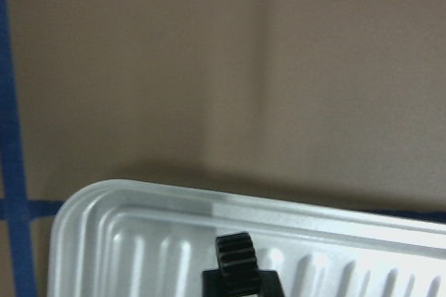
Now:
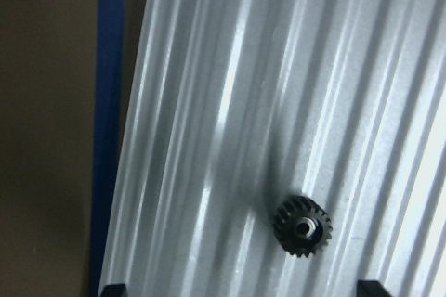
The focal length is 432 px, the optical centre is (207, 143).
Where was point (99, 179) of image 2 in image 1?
out of view
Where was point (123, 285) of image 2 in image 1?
on the gripper
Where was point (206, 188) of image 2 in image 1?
out of view
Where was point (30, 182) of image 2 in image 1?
out of view
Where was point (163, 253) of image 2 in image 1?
out of view
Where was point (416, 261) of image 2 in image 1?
out of view
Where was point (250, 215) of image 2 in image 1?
out of view
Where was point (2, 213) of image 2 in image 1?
out of view
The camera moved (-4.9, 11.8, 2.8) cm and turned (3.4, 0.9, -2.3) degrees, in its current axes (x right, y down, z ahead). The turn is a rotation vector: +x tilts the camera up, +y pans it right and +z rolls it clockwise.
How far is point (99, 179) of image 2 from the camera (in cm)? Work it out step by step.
Same point in image 1: out of view, so can't triangulate
Depth ≈ 17.3 cm
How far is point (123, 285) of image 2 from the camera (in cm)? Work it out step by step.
Same point in image 1: it moves with the camera, so can't triangulate
Depth ≈ 14.6 cm
